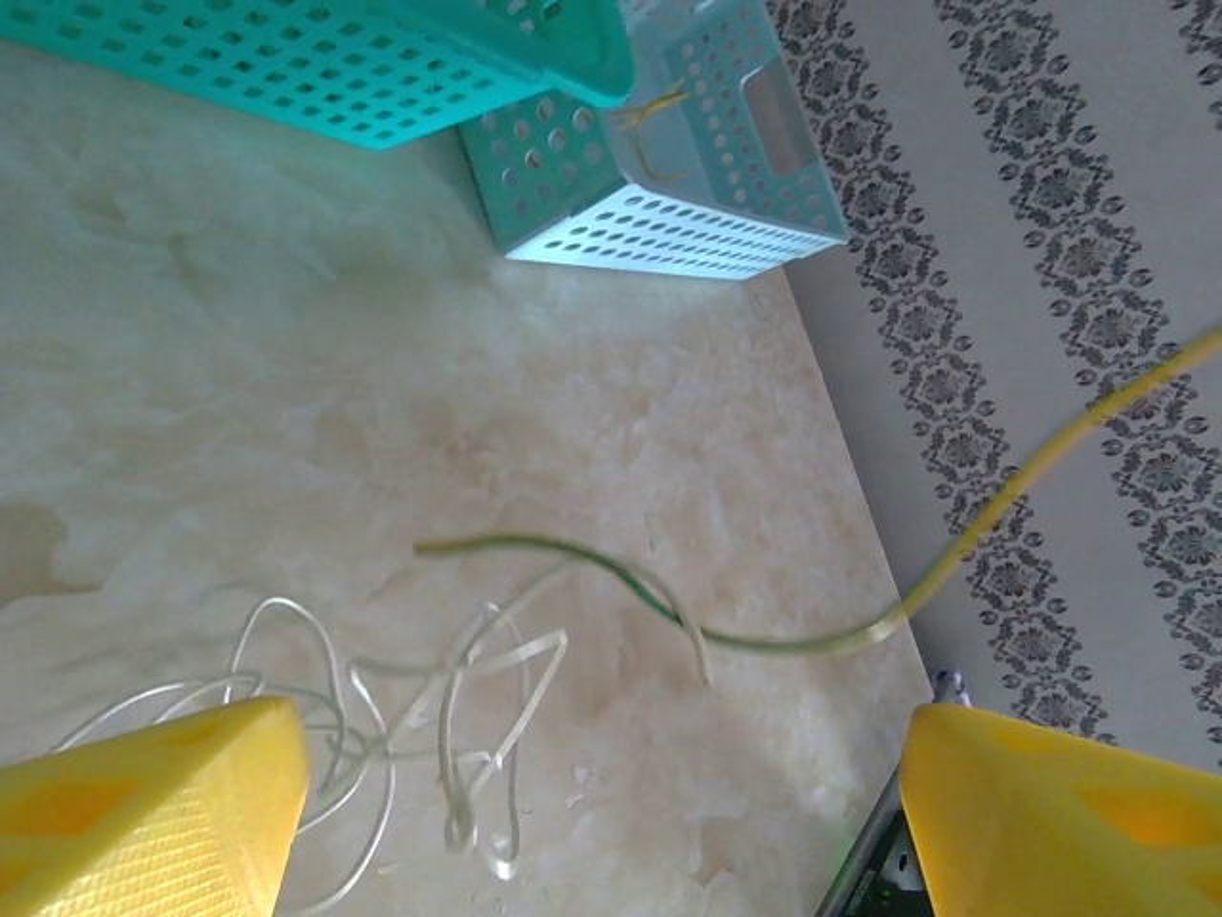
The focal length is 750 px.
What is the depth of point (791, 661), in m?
0.456
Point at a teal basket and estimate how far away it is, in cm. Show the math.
Pixel: (379, 75)
Opposite edges: (125, 74), (632, 74)
Size in pixels = 632 - 125 = 507 px
True size: about 16.5 cm
Depth = focal length * true size / size in pixels = 750 * 16.5 / 507 = 24.4 cm
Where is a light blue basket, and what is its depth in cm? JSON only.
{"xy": [659, 199], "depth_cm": 32.3}
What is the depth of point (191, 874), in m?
0.070
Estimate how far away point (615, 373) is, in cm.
40.1
